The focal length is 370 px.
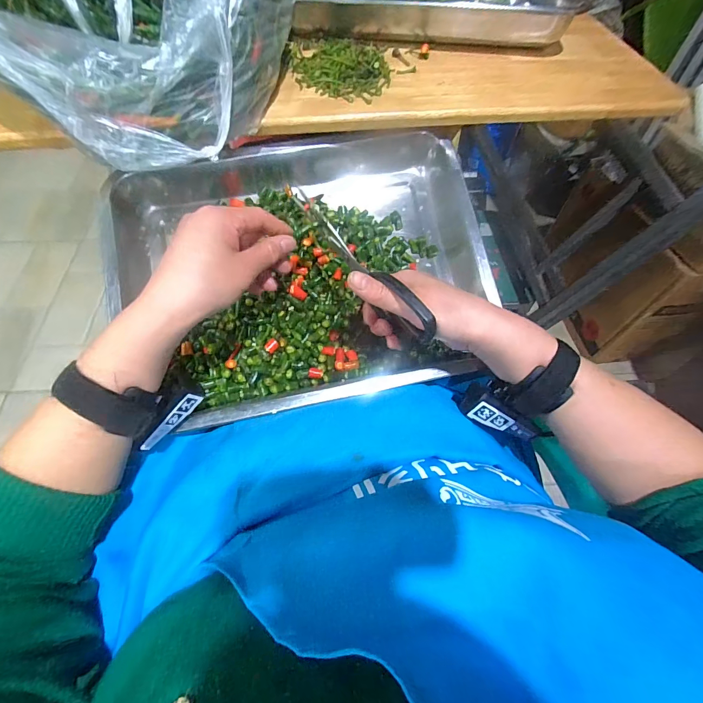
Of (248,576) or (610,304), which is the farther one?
(610,304)

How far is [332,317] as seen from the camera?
1.339ft

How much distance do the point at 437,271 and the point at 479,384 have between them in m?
0.16

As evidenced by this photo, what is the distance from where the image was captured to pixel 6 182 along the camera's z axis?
1351 millimetres

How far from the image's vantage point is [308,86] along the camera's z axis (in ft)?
1.35

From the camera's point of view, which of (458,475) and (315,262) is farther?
(315,262)

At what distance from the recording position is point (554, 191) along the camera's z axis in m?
1.32

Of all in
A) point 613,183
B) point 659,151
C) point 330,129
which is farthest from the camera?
point 613,183

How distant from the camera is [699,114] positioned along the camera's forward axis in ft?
2.53

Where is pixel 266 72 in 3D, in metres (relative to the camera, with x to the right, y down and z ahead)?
(-0.083, -0.271, 0.359)

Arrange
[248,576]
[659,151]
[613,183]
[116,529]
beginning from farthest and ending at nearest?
1. [613,183]
2. [659,151]
3. [116,529]
4. [248,576]

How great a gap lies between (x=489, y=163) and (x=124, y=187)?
135.2 centimetres

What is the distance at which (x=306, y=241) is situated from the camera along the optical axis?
1.337ft

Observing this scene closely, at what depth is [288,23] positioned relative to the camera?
37.8cm

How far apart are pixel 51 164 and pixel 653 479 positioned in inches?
74.28

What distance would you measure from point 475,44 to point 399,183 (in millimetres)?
204

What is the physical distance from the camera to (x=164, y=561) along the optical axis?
25.7 cm

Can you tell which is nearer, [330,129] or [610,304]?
[330,129]

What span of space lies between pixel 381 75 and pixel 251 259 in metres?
0.29

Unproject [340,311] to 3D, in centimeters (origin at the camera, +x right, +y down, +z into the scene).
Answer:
(-1.2, -4.4, 41.0)

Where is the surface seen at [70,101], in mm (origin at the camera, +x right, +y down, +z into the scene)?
(-229, -204, 301)

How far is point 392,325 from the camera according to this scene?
34.7cm

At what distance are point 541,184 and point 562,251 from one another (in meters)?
0.58
